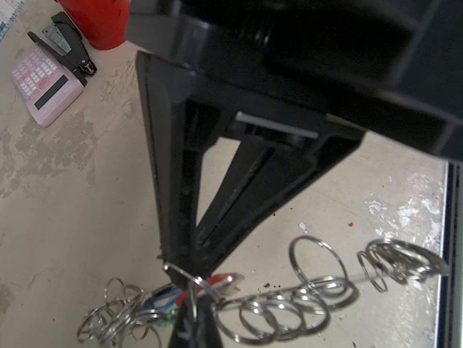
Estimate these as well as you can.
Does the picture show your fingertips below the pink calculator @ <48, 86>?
yes

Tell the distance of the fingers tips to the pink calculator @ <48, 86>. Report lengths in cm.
43 cm

